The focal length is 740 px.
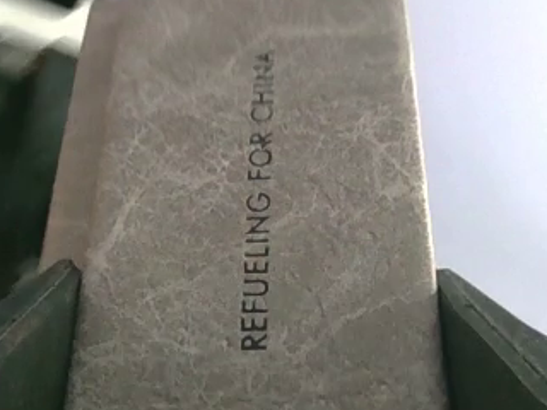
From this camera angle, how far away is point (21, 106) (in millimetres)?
280

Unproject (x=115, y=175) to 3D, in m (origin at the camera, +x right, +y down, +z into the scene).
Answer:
(-0.031, -0.006, 0.146)

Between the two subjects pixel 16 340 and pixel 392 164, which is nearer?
pixel 16 340

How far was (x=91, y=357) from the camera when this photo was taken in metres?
0.13

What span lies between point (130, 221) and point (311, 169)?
0.04 metres

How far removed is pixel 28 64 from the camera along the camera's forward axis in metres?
0.28

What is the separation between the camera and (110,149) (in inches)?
5.89

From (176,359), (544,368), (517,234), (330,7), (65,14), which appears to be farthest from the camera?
(517,234)

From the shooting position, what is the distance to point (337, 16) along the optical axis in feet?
0.53

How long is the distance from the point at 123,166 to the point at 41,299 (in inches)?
1.48

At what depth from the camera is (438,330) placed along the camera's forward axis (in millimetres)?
125

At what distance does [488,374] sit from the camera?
0.11 meters

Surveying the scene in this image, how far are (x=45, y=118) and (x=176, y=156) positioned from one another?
147 mm

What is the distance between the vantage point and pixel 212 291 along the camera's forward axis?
5.23 inches

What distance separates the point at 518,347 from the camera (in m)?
0.10

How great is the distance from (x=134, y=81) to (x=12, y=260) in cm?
13.7

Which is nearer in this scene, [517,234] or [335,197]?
[335,197]

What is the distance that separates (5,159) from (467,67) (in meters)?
0.70

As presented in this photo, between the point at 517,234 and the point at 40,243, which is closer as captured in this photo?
the point at 40,243

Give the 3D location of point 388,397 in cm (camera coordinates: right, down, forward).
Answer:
(1.9, 3.1, 12.0)

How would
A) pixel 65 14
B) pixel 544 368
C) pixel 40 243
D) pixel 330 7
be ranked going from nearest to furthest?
1. pixel 544 368
2. pixel 330 7
3. pixel 40 243
4. pixel 65 14

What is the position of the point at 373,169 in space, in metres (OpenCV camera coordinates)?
(0.019, -0.007, 0.141)

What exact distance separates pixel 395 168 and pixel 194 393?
2.19 inches
